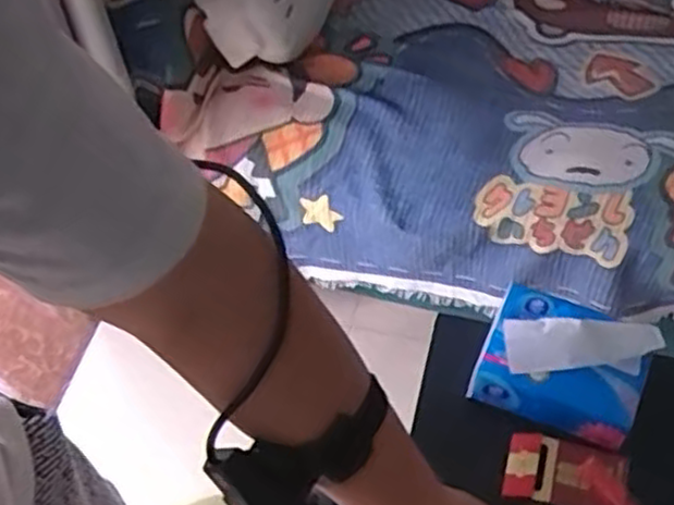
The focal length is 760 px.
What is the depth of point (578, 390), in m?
0.60
